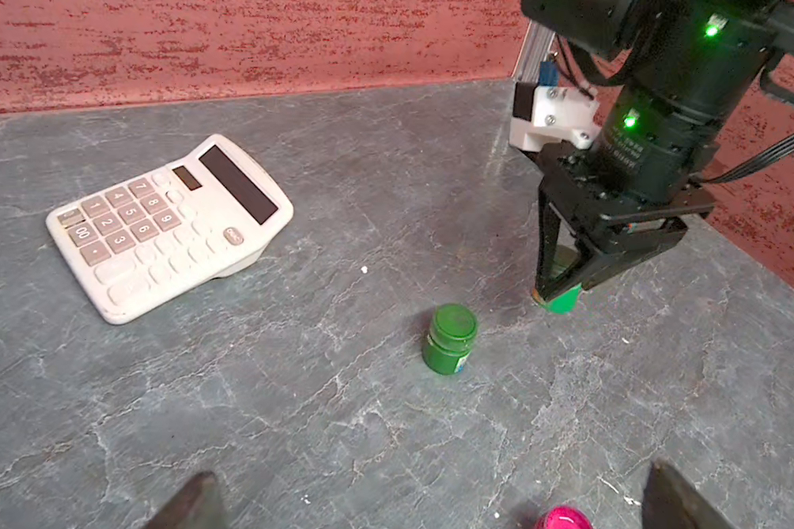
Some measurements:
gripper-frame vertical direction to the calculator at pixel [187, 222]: down
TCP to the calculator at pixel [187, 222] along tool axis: 11 in
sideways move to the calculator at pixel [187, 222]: left 7 in
